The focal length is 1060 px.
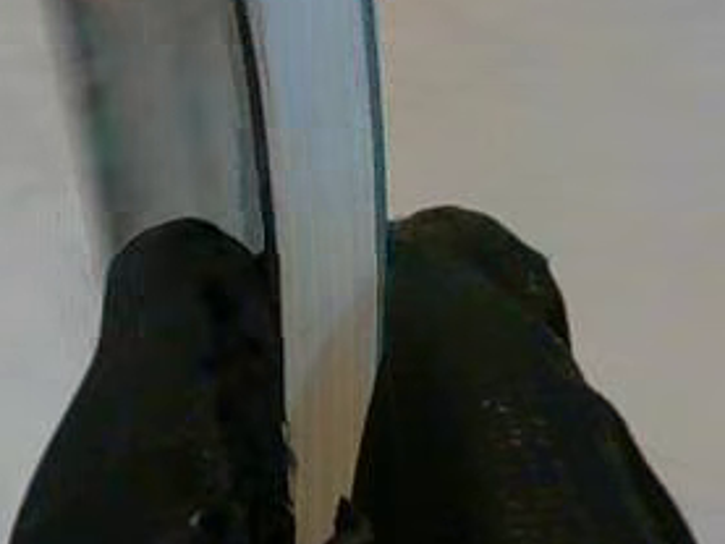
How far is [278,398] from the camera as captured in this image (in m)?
0.071

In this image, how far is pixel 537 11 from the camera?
0.515 metres

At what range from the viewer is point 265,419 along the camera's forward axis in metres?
0.068

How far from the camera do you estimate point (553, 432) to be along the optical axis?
66 mm

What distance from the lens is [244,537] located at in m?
0.063

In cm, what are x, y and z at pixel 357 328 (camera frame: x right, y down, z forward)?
(-0.1, 0.4, 7.1)

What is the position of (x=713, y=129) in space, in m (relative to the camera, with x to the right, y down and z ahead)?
(0.140, -0.058, 0.446)

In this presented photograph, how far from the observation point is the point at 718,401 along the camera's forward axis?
13.56 inches

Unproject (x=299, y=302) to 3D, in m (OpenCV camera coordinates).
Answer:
(-0.004, 0.002, 0.071)

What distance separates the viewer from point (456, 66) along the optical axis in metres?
0.477

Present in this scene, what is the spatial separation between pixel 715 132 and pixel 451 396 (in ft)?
1.333

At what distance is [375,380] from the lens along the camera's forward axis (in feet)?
0.235

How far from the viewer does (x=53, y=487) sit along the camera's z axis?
6.5 centimetres
